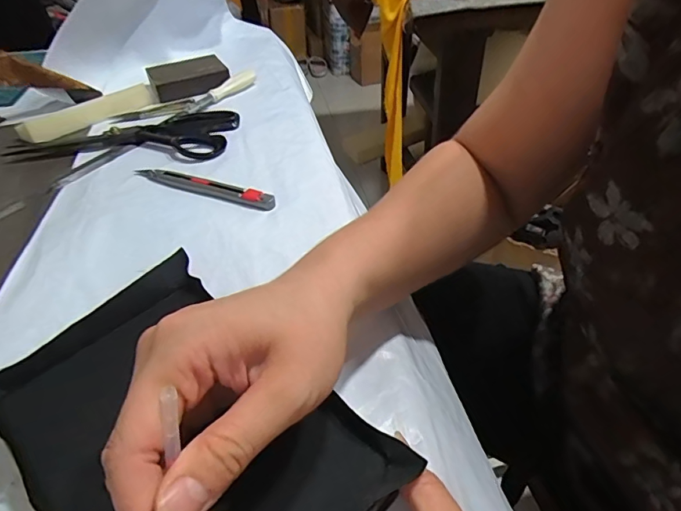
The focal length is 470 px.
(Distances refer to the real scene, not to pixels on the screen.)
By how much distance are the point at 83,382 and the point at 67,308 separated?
9.2 cm

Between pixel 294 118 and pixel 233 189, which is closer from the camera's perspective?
pixel 233 189

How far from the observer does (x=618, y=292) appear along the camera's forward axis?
9.91 inches

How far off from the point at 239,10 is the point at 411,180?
258.9cm

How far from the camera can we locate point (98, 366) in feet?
0.885

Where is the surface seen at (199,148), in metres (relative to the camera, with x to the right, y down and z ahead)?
(-0.152, -0.115, 0.501)

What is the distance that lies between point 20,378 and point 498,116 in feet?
1.100

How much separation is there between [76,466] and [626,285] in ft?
0.960

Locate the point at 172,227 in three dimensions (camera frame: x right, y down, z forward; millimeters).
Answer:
(-145, -24, 400)

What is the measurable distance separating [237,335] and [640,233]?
20.3cm

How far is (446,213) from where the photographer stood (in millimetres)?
320

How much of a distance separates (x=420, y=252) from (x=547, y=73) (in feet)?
0.446

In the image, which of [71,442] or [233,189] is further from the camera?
[233,189]

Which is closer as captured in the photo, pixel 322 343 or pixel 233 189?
pixel 322 343

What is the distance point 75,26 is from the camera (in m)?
0.586

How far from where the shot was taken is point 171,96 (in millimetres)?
601

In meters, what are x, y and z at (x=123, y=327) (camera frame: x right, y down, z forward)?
(-0.136, 0.045, 0.292)

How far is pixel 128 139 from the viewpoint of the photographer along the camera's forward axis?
1.705 feet

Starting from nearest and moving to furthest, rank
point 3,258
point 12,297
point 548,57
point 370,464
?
point 370,464
point 548,57
point 12,297
point 3,258

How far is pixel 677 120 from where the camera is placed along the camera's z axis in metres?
0.203

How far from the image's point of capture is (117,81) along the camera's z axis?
0.705 metres

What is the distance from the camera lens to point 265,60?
2.305ft

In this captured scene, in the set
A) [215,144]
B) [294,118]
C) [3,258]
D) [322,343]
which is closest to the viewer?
[322,343]
